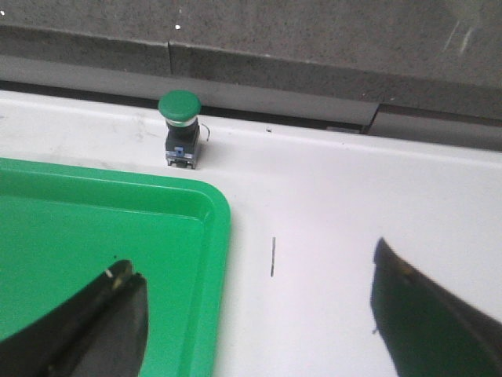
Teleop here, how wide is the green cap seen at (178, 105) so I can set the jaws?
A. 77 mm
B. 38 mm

B

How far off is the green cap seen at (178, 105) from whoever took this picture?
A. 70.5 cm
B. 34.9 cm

B

